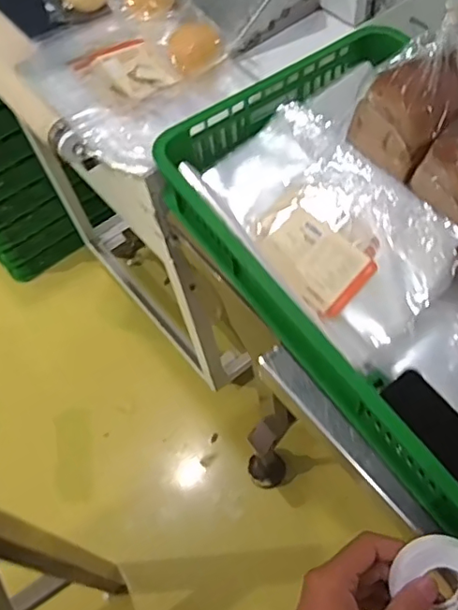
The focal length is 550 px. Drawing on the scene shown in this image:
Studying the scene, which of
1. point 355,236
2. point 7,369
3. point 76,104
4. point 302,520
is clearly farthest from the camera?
point 7,369

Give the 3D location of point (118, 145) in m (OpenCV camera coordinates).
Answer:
(-0.148, -0.215, 0.750)

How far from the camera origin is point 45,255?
185.5cm

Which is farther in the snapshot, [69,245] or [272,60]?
[69,245]

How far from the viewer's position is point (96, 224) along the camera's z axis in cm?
174.4

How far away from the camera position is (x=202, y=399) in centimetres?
156.9

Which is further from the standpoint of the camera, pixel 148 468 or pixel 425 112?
pixel 148 468

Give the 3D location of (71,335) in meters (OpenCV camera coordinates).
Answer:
(-0.508, 0.099, 1.817)

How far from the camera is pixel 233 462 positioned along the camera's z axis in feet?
4.850

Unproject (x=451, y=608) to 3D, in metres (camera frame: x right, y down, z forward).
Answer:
(0.151, 0.205, 0.361)

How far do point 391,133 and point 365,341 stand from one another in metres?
0.243

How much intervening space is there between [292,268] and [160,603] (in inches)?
42.72

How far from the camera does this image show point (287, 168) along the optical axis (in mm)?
700

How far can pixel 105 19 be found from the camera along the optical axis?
897mm

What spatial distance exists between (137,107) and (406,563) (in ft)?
2.186

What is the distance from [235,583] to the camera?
139.1 cm

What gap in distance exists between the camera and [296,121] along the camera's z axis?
0.724 m

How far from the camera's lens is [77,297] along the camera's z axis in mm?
1865

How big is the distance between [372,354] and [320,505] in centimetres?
90.3

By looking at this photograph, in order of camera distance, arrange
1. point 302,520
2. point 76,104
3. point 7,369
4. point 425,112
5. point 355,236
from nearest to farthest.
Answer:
point 425,112 → point 355,236 → point 76,104 → point 302,520 → point 7,369

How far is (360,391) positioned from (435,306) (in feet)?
0.591

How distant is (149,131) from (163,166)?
9.9cm

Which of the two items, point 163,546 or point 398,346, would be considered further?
point 163,546
